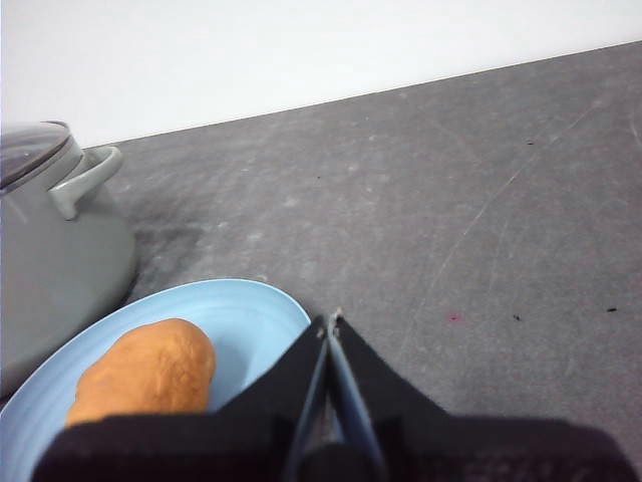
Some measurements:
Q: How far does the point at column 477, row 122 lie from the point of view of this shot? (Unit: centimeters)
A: 53.3 cm.
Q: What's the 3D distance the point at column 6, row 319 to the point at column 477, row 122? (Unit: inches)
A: 19.3 in.
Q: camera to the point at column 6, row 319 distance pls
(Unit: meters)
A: 0.289 m.
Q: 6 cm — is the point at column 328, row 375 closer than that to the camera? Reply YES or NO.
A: NO.
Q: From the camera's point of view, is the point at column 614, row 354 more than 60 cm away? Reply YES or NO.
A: NO.
